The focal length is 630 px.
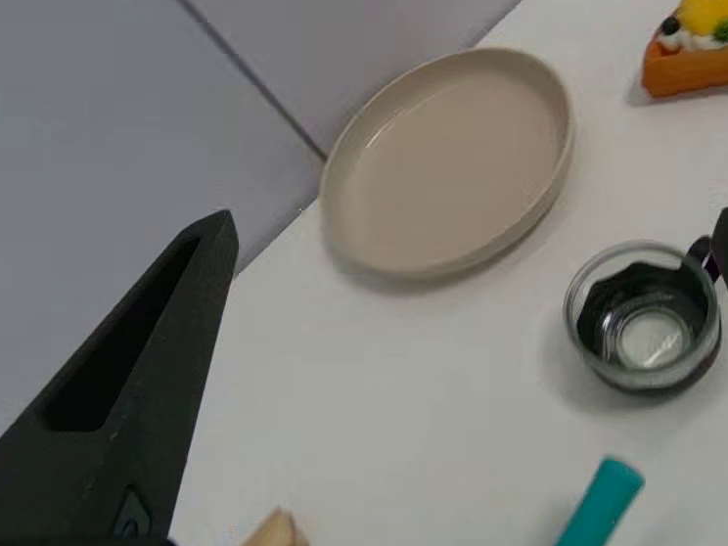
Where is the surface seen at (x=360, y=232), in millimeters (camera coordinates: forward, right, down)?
(505, -1, -32)

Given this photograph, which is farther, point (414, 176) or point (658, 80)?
point (414, 176)

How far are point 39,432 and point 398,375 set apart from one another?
0.362m

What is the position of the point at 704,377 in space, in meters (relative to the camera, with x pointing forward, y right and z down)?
(0.321, 0.183, 0.056)

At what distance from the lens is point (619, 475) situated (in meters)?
0.246

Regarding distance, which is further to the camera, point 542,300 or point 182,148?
point 182,148

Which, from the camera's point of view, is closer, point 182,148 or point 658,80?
point 658,80

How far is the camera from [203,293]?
104 millimetres

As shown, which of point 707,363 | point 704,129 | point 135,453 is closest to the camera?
point 135,453

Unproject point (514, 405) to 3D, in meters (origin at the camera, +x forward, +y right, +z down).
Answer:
(0.373, 0.090, 0.080)

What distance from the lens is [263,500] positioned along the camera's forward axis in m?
0.438

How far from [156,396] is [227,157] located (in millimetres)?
471

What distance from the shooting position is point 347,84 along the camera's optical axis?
549 mm

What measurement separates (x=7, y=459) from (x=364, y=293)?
1.355ft

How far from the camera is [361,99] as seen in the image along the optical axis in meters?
0.561

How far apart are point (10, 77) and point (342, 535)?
1.206 feet

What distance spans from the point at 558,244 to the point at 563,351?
3.11 inches

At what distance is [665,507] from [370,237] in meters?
0.286

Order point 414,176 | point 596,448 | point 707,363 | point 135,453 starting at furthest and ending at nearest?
point 414,176
point 596,448
point 707,363
point 135,453

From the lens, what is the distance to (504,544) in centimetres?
33.7

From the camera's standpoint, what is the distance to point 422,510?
373 millimetres

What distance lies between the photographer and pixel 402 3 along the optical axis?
53.2 centimetres

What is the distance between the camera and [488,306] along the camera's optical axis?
41.8cm
